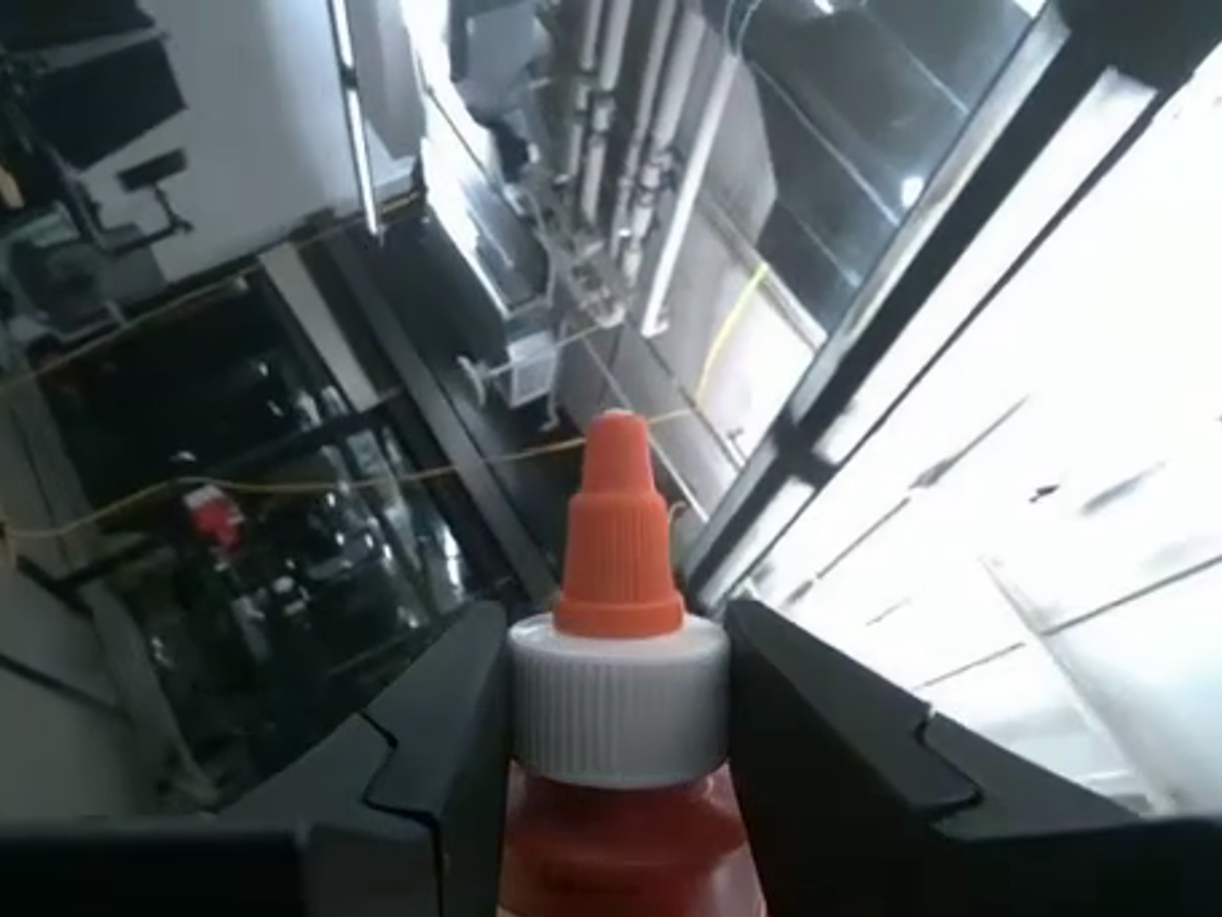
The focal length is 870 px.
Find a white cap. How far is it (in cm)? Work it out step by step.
Location: (620, 698)
Edges: (619, 639), (619, 786)
Apparent span = 786 - 639 = 147 px
True span ≈ 1.5 cm
Distance from the camera = focal length · true span / apparent span = 870 · 1.5 / 147 = 8.9 cm
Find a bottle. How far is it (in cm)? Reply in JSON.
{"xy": [631, 880], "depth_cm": 8.6}
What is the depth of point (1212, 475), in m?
1.94
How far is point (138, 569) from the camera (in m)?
4.85
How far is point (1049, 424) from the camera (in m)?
2.19
